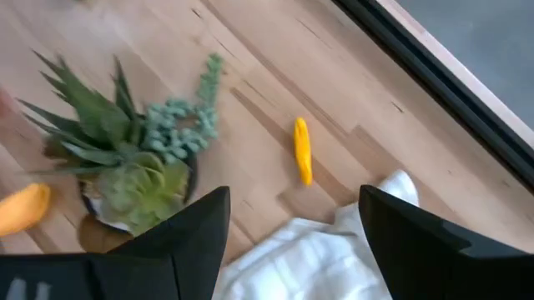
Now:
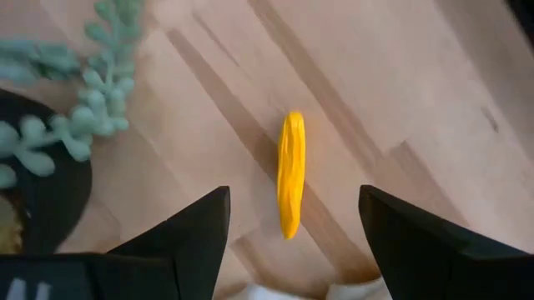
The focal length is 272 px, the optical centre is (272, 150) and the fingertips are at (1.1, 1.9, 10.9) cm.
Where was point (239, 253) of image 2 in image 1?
[280, 203]
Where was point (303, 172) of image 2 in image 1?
[309, 148]
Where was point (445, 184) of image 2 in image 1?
[386, 145]
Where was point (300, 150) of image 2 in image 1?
[306, 137]
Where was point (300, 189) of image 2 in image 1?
[309, 157]
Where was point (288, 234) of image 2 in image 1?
[306, 183]
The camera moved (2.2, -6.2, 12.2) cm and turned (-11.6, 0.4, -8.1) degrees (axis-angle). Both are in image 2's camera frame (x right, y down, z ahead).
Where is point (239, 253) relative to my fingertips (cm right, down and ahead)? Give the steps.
Match in image 1: (280, 203)
Lens distortion: small
With the camera's turn undone = (280, 203) rotated by (11.6, -0.4, 8.1) degrees = (274, 148)
Parallax in y = 148 - 253 = -105 px
Pixels from centre = 148 - 150 = -2 px
Depth = (focal length * move down - pixels from centre * move ahead) / parallax = (272 * (-6.2) - (-2) * 12.2) / (-105) = (-1686.4 - (-24.4)) / (-105) = -1662 / (-105) = 15.8 cm
Right of the camera = (x - centre x) * depth / focal length = (239 - 272) * 15.8 / 272 = -1.9 cm
Down from the camera = (y - centre y) * depth / focal length = (253 - 150) * 15.8 / 272 = 6.0 cm
From the fingertips = (right, down, depth) - fingertips = (-1.9, 6.0, 15.8) - (1.1, 1.9, 10.9) = (-3.0, 4.1, 4.9) cm
Between the fingers? no
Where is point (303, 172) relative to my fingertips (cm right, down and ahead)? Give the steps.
Match in image 1: (309, 148)
Lens distortion: small
With the camera's turn undone = (309, 148) rotated by (11.6, -0.4, 8.1) degrees = (312, 98)
Parallax in y = 98 - 172 = -74 px
Pixels from centre = 98 - 150 = -52 px
Depth = (focal length * move down - pixels from centre * move ahead) / parallax = (272 * (-6.2) - (-52) * 12.2) / (-74) = (-1686.4 - (-634.4)) / (-74) = -1052 / (-74) = 14.2 cm
Right of the camera = (x - centre x) * depth / focal length = (303 - 272) * 14.2 / 272 = 1.6 cm
Down from the camera = (y - centre y) * depth / focal length = (172 - 150) * 14.2 / 272 = 1.1 cm
From the fingertips = (right, down, depth) - fingertips = (1.6, 1.1, 14.2) - (1.1, 1.9, 10.9) = (0.5, -0.8, 3.3) cm
Between the fingers? no
